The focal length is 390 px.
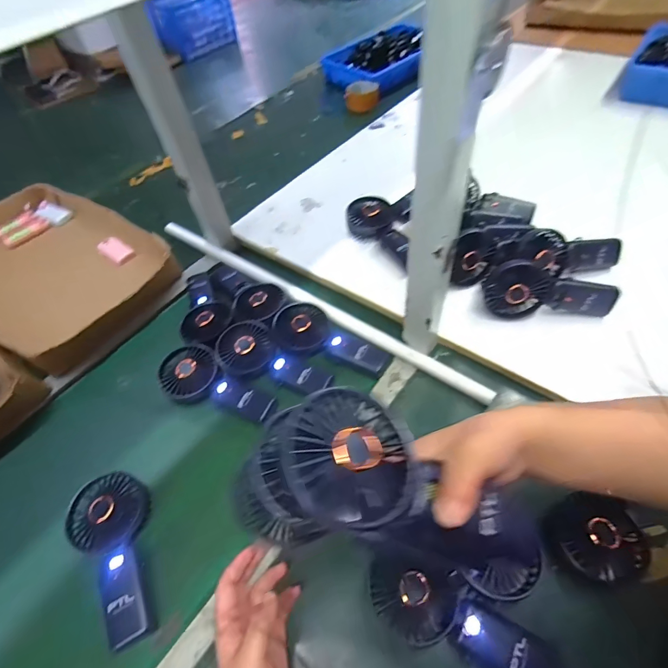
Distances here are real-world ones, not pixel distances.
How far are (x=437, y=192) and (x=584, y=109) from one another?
94.0 cm

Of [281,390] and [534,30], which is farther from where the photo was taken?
[534,30]

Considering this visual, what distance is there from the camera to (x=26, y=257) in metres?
0.769

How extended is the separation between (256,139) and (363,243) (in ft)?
1.849

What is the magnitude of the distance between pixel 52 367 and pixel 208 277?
28.1cm

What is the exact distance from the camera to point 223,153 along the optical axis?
3.228 ft

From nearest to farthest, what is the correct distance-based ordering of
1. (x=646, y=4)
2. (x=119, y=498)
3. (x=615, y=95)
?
(x=119, y=498), (x=615, y=95), (x=646, y=4)

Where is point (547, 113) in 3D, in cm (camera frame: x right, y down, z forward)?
(59.2, -61.3, 107.5)

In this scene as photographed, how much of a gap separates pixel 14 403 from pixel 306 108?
39.60 inches

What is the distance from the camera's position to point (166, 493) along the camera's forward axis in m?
0.498

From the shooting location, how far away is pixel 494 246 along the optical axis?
1.927ft

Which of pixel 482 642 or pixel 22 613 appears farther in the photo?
pixel 22 613

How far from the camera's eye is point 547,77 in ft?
3.392

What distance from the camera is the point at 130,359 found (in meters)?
0.636

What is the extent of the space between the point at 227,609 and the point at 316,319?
37.3 cm

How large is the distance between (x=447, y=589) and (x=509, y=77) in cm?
130.9

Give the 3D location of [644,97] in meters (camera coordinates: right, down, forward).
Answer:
(0.679, -0.517, 0.846)

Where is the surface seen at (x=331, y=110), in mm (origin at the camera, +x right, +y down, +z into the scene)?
(-7, -634, 1100)

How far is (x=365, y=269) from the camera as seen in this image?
0.645 metres

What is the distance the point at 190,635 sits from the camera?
403mm

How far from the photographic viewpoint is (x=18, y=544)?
0.550 m

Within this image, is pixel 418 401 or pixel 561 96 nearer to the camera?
pixel 418 401

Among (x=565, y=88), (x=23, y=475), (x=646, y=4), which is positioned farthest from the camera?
(x=646, y=4)
